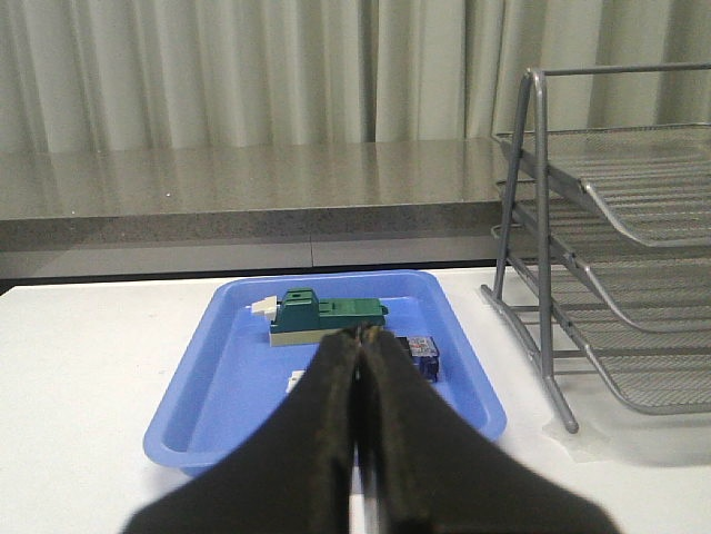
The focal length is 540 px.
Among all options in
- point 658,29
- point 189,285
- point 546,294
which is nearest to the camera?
point 546,294

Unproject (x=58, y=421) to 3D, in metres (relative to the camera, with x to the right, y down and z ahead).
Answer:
(-0.253, 0.151, 0.466)

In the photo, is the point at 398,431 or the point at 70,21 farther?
the point at 70,21

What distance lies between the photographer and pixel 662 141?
0.663 m

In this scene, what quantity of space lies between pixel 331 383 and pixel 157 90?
1323 millimetres

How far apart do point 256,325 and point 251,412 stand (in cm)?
16.0

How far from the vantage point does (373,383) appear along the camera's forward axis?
9.4cm

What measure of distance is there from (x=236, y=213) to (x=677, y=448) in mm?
551

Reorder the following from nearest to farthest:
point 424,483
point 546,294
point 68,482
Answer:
point 424,483, point 68,482, point 546,294

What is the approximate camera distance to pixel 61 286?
75.5cm

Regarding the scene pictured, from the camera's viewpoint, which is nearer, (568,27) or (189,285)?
(189,285)

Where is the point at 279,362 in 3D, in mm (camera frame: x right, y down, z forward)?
(-76, 117, 534)

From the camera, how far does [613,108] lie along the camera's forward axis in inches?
51.65

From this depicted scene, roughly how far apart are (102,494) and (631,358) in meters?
0.452

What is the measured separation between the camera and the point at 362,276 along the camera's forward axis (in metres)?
0.665

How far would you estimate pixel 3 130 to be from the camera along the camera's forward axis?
1.290 meters

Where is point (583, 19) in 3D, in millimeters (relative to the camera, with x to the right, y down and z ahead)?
(494, -484, 1196)

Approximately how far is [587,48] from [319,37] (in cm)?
59.6

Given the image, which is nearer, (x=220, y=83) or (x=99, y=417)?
(x=99, y=417)

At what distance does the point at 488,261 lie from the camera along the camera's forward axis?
0.771 metres

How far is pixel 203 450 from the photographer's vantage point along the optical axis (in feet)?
1.358

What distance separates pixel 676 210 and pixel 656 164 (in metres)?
0.176

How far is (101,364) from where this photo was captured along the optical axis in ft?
1.817
